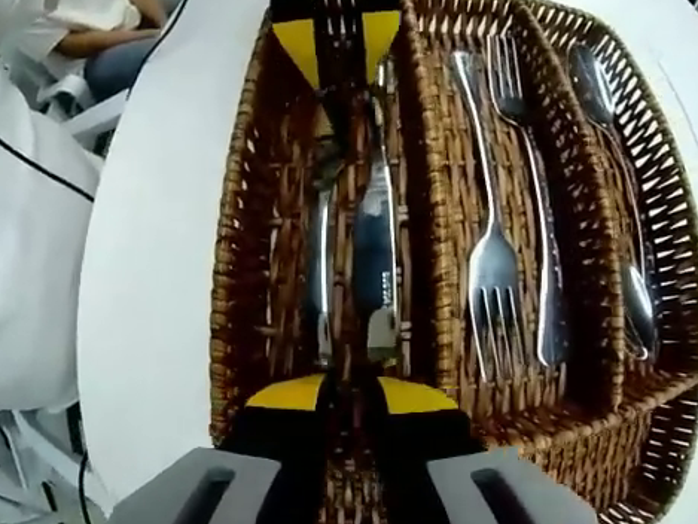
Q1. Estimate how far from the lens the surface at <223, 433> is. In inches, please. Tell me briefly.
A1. The surface at <223, 433> sits 4.0 in from the camera.

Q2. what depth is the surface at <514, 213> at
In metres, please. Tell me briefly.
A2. The surface at <514, 213> appears at a camera distance of 0.150 m.

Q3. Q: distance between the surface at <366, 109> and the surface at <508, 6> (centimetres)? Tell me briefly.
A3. distance from the surface at <366, 109> to the surface at <508, 6> is roughly 12.9 cm

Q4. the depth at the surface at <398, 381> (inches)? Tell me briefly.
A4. The z-distance from the camera to the surface at <398, 381> is 4.3 in.

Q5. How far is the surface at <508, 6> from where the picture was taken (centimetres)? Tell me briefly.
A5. The estimated depth of the surface at <508, 6> from the camera is 13.8 cm.

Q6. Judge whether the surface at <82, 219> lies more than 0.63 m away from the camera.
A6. No

